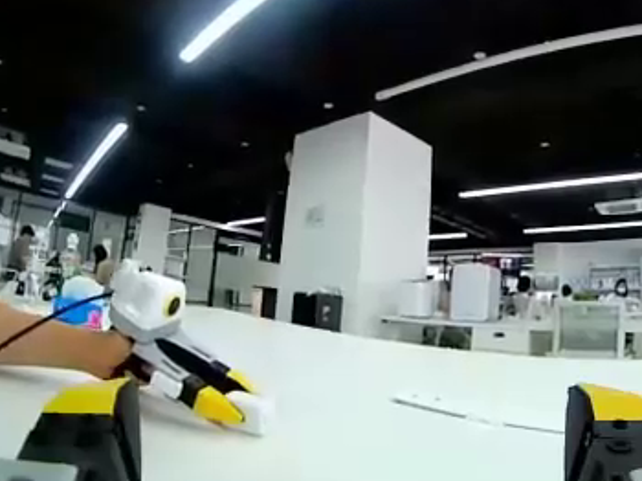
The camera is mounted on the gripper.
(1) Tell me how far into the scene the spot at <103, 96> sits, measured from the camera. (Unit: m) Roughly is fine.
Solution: Roughly 3.6 meters
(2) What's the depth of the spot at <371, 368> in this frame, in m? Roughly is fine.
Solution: Roughly 0.8 meters
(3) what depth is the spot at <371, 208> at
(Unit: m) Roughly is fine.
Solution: Roughly 3.4 meters
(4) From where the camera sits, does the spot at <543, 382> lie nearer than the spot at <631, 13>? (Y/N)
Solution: Y
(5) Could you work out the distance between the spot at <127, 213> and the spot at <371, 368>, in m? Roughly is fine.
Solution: Roughly 6.5 meters
